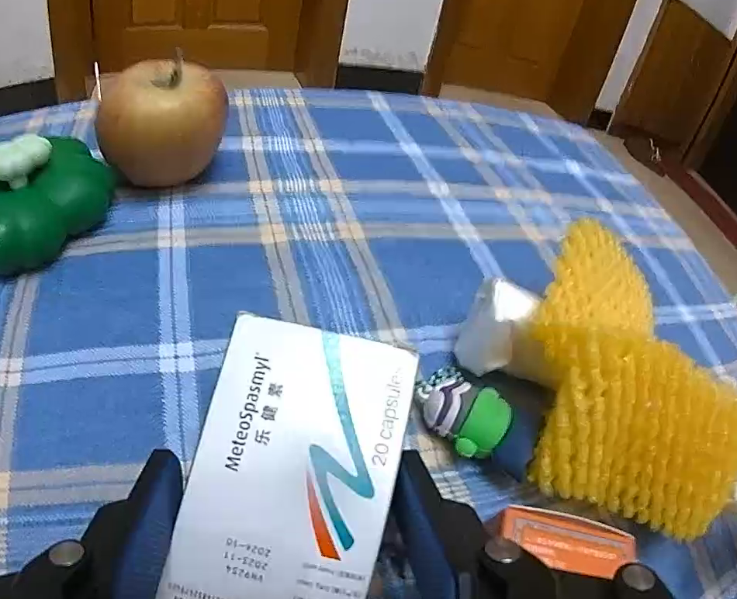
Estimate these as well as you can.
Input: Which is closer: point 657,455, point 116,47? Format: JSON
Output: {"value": "point 657,455"}
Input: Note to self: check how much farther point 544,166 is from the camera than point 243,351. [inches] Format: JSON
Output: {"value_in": 9.1}
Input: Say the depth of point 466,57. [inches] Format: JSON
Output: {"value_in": 76.2}
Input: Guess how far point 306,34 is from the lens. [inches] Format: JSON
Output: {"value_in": 61.9}
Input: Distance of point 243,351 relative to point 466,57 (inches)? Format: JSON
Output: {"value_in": 86.2}
